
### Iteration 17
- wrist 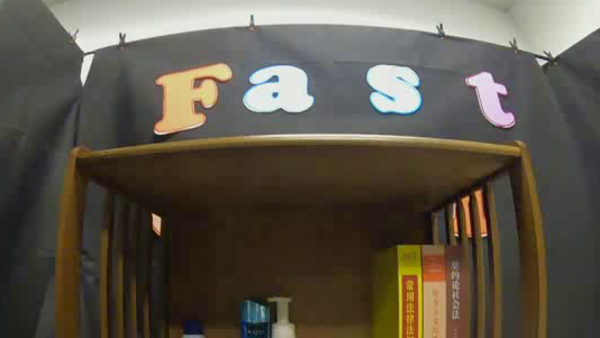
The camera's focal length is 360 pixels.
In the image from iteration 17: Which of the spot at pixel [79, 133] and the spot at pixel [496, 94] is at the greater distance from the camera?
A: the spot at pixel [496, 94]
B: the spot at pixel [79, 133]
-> A
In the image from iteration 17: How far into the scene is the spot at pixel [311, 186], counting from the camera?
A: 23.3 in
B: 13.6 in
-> A

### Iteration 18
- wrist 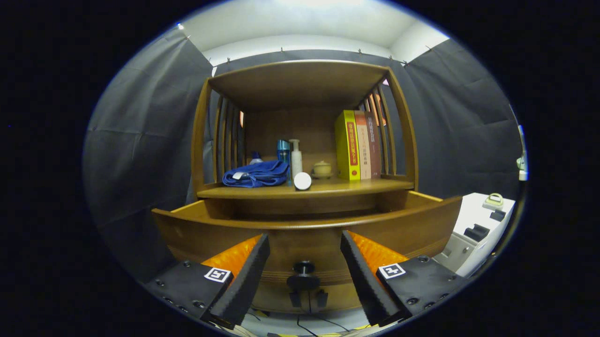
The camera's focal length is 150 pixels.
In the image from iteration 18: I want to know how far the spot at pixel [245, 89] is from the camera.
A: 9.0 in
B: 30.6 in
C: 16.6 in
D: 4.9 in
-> C
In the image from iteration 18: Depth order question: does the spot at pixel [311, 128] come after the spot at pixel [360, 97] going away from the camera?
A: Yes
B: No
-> A
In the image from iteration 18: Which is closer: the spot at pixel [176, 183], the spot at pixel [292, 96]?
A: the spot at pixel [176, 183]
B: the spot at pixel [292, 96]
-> B
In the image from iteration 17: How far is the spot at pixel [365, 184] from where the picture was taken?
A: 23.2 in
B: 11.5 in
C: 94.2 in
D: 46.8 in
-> A
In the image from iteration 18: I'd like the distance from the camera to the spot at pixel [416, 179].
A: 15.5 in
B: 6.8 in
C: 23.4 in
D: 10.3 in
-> D
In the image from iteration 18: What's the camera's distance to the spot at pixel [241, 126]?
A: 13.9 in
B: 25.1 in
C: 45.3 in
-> B
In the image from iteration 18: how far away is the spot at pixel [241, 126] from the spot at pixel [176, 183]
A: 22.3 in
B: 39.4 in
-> A
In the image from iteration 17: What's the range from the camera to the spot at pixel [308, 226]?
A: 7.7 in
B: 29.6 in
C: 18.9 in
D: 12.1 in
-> B
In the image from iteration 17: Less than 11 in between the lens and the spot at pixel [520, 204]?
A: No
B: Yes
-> A
